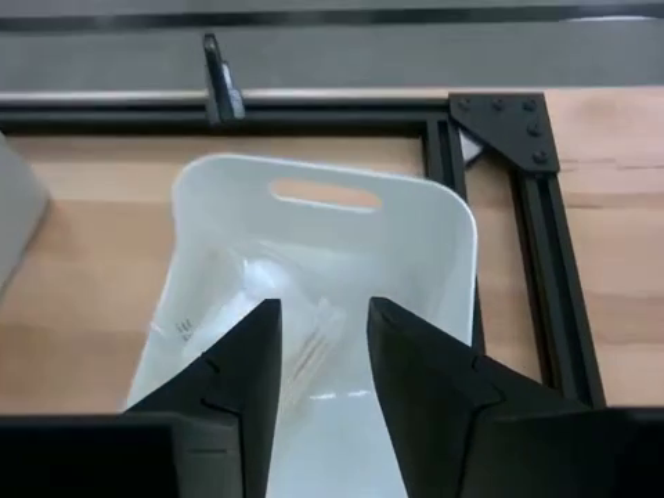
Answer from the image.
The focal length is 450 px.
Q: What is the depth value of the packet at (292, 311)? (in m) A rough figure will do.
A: Approximately 0.25 meters.
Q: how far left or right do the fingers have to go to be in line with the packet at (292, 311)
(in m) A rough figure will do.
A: Should be 0.01 meters to the left.
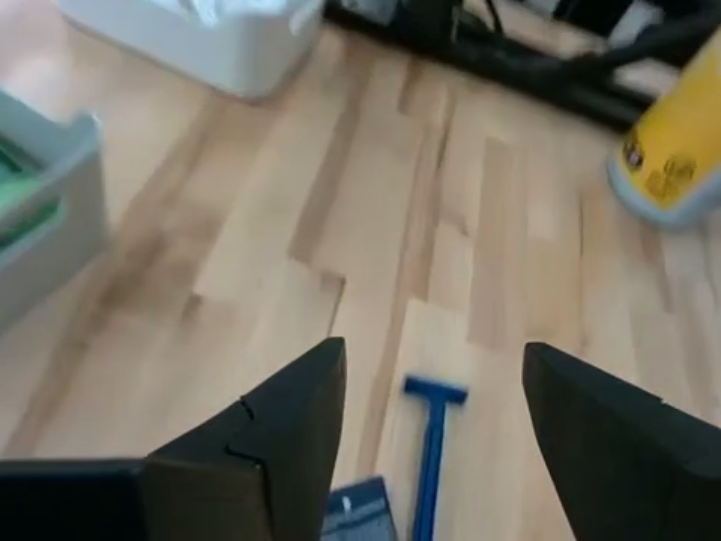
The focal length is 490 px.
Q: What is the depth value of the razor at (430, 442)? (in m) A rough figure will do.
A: Approximately 0.28 meters.
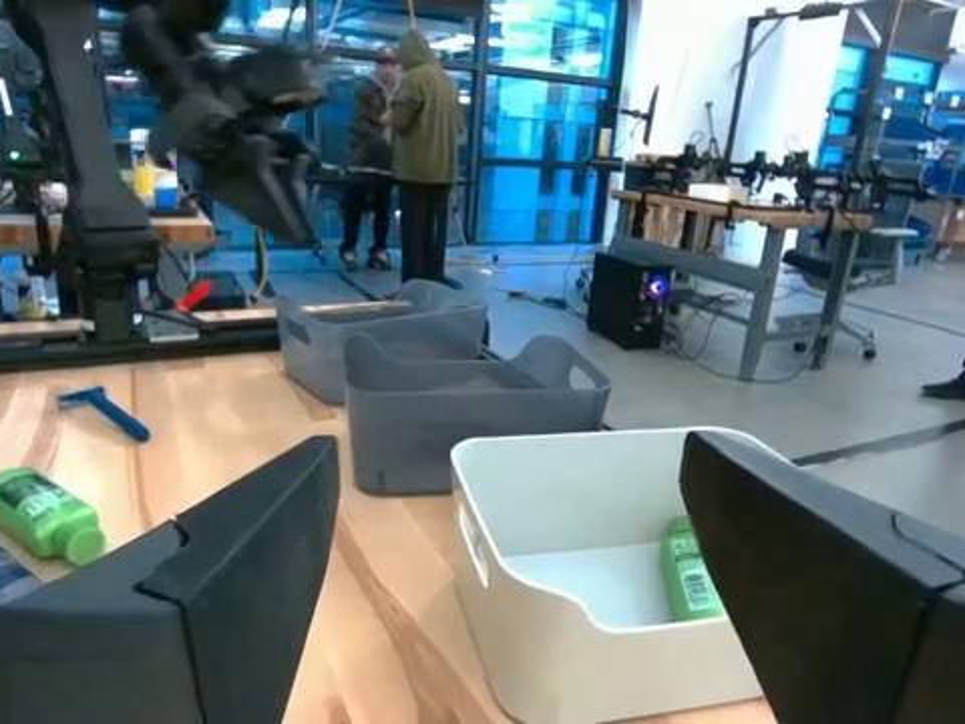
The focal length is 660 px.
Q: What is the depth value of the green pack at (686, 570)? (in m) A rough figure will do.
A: Approximately 0.36 meters.
